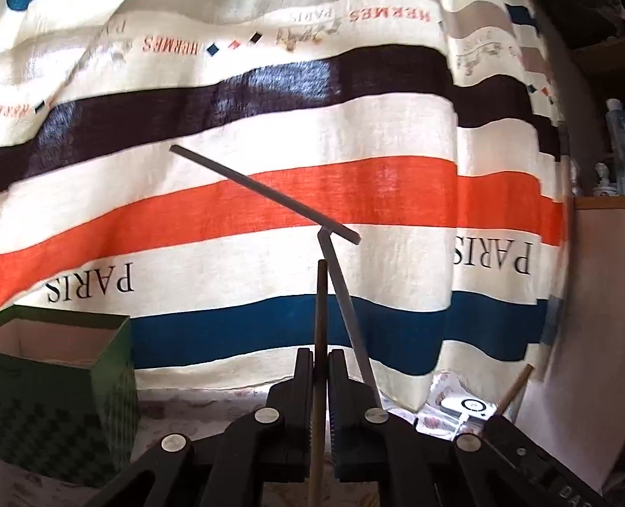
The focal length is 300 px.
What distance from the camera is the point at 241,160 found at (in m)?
0.309

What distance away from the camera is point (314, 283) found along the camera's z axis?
0.334 m

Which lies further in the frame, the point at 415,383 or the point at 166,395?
the point at 166,395

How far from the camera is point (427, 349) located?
0.262 metres

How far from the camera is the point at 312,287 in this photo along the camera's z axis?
33.5 centimetres

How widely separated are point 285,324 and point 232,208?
0.472 feet

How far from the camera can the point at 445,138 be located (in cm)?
25.1

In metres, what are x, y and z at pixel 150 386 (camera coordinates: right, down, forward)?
(-0.194, 0.154, 0.292)

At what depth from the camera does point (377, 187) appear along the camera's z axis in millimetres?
273

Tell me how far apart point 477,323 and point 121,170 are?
16.95 inches

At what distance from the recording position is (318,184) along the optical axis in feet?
1.021

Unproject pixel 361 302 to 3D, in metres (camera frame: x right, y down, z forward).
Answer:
(0.051, 0.050, 0.303)

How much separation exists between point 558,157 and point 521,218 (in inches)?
7.17

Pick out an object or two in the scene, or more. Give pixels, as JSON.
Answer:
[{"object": "slim wooden chopstick", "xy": [317, 393]}]

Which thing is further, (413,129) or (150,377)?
(150,377)

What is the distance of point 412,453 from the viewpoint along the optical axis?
5.7 cm

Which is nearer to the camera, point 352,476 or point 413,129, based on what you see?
point 352,476

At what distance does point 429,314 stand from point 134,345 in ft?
1.074
